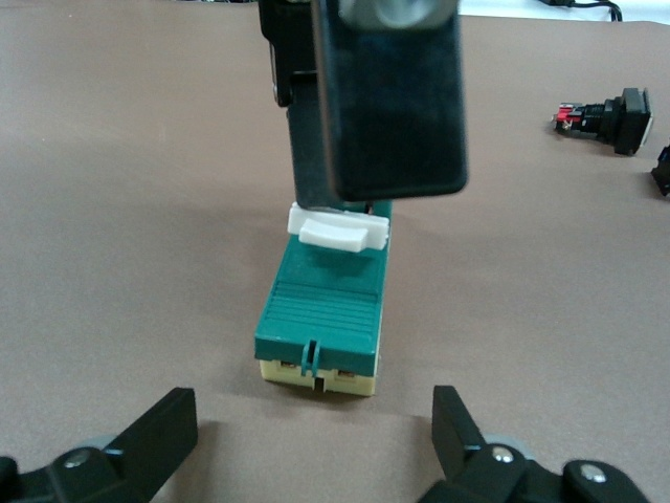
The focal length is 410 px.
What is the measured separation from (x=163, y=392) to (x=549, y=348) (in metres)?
0.159

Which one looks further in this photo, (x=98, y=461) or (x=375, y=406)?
(x=375, y=406)

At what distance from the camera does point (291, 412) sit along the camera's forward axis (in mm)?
149

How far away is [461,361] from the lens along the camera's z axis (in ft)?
0.550

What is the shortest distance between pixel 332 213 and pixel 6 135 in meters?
0.293

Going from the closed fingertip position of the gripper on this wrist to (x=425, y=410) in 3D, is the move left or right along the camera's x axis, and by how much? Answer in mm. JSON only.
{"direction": "right", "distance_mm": 43}

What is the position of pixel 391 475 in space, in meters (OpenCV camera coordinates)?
(0.018, 0.073, 0.134)

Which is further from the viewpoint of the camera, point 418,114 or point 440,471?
point 440,471

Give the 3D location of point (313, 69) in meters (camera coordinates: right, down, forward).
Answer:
(-0.009, -0.065, 0.142)

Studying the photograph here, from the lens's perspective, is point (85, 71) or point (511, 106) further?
point (85, 71)

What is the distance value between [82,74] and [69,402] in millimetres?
371

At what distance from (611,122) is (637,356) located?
0.695ft

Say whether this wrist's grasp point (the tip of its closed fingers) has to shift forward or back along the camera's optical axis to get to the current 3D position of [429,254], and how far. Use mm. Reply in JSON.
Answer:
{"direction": "forward", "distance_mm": 51}

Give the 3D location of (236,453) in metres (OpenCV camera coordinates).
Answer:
(-0.035, 0.068, 0.138)

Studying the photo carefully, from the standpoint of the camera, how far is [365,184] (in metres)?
0.094

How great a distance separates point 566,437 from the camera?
5.72 inches

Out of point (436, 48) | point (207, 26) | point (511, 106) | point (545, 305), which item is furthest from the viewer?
point (207, 26)

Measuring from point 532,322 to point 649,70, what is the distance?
1.429 ft

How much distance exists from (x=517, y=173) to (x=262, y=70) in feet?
0.905

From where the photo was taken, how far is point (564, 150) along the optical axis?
0.306m

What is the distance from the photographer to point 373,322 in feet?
0.476

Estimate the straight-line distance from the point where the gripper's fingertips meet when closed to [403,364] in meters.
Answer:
0.041

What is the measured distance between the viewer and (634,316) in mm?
188

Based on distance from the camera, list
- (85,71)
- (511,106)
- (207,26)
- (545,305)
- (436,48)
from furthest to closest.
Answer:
1. (207,26)
2. (85,71)
3. (511,106)
4. (545,305)
5. (436,48)

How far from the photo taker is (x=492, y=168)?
0.931ft

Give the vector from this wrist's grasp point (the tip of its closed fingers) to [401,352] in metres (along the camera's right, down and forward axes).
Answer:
(0.037, -0.022, 0.005)

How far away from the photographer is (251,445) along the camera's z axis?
14.0cm
